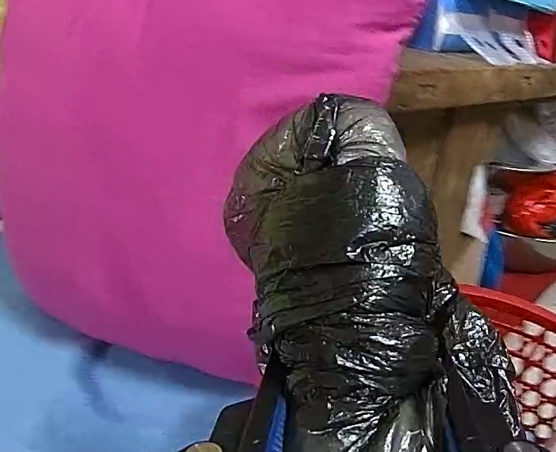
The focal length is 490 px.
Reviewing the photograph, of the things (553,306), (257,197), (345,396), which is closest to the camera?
(345,396)

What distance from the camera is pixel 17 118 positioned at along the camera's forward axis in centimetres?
34.5

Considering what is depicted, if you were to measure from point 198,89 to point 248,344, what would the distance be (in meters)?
0.17

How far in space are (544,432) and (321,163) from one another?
0.29m

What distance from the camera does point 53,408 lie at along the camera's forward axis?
1.163 ft

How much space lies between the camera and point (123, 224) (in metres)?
0.32

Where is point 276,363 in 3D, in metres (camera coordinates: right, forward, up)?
(-0.001, 0.103, -0.030)

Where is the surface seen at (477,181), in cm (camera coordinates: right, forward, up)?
(31.6, 72.6, 7.3)

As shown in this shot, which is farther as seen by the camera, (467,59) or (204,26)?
(467,59)

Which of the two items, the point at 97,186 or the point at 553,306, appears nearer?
the point at 97,186

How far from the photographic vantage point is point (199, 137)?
0.28 m

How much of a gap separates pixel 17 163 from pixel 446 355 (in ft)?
1.22

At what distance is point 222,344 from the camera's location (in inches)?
13.36

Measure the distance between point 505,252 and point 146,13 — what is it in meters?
1.14

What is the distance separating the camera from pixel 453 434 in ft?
0.27

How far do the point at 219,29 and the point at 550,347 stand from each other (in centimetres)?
29.4

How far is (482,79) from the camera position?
17.50 inches

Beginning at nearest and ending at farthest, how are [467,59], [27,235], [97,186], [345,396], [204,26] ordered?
1. [345,396]
2. [204,26]
3. [97,186]
4. [27,235]
5. [467,59]

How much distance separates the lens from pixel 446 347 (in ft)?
0.34

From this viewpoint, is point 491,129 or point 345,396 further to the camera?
point 491,129

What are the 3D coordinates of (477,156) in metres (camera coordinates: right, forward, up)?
(0.256, 0.587, 0.091)

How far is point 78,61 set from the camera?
307 millimetres

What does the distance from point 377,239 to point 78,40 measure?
0.29 m
